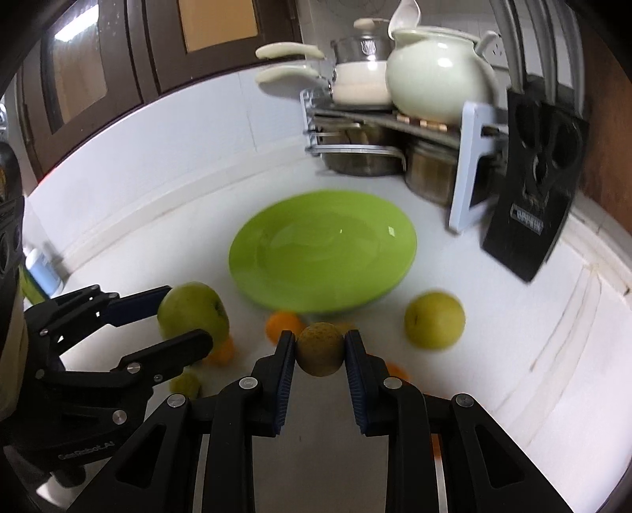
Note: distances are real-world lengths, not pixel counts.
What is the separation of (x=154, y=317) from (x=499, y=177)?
1.694 feet

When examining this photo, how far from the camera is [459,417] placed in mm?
56

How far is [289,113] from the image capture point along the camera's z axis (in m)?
0.468

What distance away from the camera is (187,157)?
1.399 ft

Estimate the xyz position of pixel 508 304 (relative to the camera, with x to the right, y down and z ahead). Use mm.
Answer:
(198, 35, 197)

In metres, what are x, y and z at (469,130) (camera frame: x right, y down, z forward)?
(0.148, -0.139, 0.176)

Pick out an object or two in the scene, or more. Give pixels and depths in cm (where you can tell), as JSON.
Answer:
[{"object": "yellow apple", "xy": [434, 319], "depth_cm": 16.0}, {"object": "green plate", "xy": [324, 252], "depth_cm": 28.1}, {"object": "small yellow-brown fruit", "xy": [320, 349], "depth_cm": 10.9}, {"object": "small bottle", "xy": [41, 272]}]

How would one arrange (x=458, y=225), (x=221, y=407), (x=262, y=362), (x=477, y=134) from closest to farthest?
(x=221, y=407), (x=262, y=362), (x=477, y=134), (x=458, y=225)

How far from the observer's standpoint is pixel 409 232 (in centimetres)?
26.6

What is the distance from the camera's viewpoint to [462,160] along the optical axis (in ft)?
0.668

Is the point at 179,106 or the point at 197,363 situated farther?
the point at 179,106

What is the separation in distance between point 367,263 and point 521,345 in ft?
0.609

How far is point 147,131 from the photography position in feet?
1.132

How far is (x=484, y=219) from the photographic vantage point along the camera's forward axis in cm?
30.0

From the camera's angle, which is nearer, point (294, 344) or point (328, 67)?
point (294, 344)

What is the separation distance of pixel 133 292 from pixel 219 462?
0.353 m

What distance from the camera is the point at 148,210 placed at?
0.432m

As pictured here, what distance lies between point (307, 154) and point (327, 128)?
167 mm
